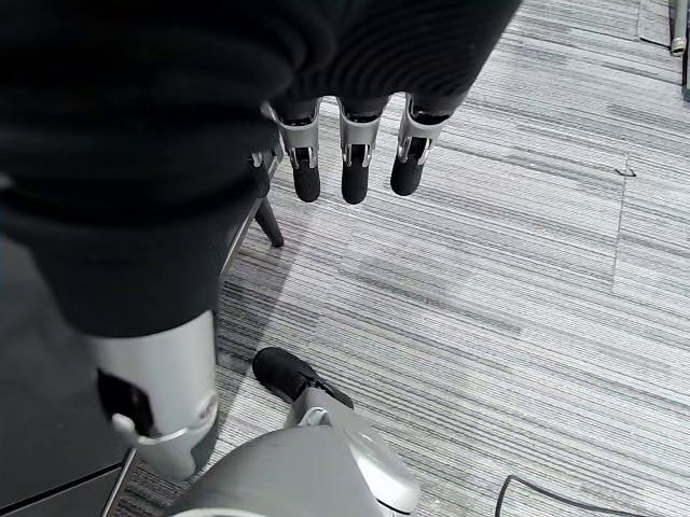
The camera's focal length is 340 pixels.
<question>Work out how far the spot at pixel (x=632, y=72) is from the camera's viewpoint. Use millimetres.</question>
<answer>around 706 millimetres</answer>
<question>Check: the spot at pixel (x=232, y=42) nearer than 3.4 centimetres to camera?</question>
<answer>no</answer>
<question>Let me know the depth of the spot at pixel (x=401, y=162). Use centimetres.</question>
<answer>around 15.6 centimetres</answer>
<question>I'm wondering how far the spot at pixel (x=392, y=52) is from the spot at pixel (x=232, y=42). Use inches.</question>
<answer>around 1.3 inches</answer>
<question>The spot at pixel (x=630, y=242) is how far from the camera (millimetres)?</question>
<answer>around 600 millimetres</answer>
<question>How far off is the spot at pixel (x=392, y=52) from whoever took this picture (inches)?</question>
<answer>around 2.6 inches</answer>
